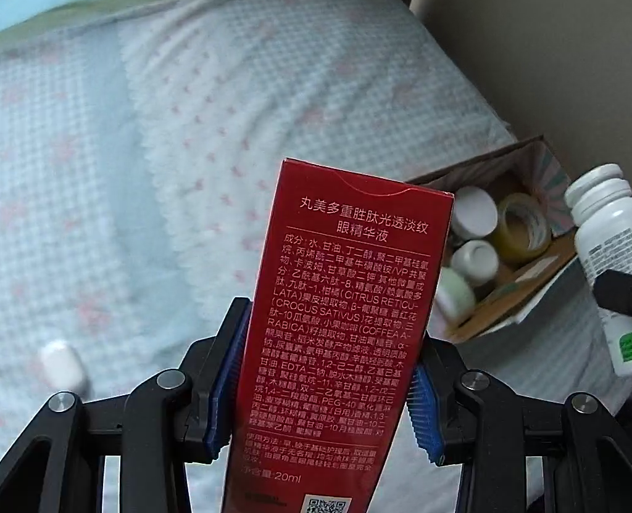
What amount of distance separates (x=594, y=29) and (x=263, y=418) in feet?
2.697

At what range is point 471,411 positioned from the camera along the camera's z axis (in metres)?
0.070

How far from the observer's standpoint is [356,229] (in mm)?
79

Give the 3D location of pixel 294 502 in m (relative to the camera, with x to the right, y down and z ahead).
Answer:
(-0.006, 0.065, 0.085)

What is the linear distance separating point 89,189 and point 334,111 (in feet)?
1.150

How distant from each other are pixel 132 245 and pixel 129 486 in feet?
1.285

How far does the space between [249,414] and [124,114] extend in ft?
1.601

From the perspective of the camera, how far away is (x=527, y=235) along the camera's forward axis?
0.512 m

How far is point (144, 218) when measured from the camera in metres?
0.407

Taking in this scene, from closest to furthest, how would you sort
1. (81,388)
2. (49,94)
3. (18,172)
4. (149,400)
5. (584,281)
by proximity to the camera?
(149,400) → (81,388) → (18,172) → (49,94) → (584,281)

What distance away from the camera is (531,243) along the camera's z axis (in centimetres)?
49.9

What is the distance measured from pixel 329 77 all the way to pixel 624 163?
612mm

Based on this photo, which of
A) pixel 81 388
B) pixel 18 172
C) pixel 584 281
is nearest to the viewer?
pixel 81 388

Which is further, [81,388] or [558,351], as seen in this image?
[558,351]

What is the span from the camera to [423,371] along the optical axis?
3.20 inches

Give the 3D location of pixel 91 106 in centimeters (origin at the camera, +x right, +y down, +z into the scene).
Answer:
(-31.6, -19.8, 43.1)

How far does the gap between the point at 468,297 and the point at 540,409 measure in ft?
1.111

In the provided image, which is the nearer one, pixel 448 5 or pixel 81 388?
pixel 81 388

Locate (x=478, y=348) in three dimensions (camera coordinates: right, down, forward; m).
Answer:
(0.201, 0.119, 0.438)

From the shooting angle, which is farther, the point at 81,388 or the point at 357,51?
the point at 357,51

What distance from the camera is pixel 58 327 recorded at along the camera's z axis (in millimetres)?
341

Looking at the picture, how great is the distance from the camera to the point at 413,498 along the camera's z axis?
35.8cm

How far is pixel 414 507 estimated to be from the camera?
1.162 ft
